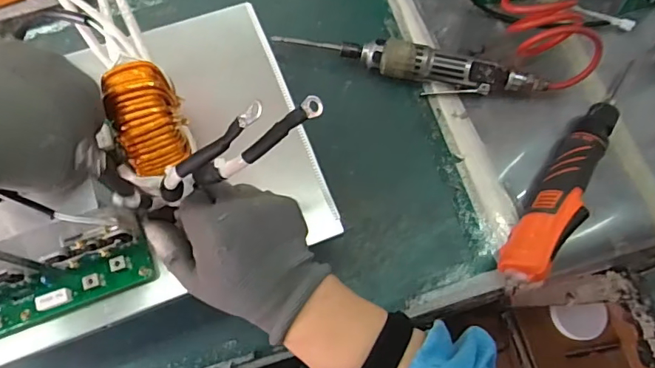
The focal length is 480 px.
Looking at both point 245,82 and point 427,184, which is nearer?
point 245,82

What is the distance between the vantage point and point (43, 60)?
0.284m

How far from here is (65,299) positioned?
36.1cm

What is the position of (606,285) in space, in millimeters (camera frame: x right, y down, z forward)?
(329, 120, 564)

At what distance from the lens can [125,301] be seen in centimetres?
46.7

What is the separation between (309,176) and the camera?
41.7 centimetres

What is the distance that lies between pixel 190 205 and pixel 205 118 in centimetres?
13.3

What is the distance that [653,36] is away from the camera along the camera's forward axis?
60.4 cm

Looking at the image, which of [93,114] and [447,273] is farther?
[447,273]

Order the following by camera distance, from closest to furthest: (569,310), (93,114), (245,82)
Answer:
(93,114)
(245,82)
(569,310)

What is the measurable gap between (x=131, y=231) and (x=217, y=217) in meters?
0.093

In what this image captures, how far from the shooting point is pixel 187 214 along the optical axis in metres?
0.344

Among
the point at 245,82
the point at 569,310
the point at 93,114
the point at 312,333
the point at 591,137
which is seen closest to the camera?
the point at 93,114

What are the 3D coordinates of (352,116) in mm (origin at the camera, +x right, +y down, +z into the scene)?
(29, -80, 565)

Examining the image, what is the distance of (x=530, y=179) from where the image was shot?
535mm

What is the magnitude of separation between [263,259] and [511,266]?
274 millimetres

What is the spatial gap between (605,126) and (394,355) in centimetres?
36.6

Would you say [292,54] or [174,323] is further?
[292,54]

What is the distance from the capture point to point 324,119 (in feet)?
1.850

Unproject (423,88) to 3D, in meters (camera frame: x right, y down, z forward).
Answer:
(0.115, -0.115, 0.573)

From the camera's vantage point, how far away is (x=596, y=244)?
0.522 metres

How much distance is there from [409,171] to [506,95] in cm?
14.6

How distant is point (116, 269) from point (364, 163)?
0.287m
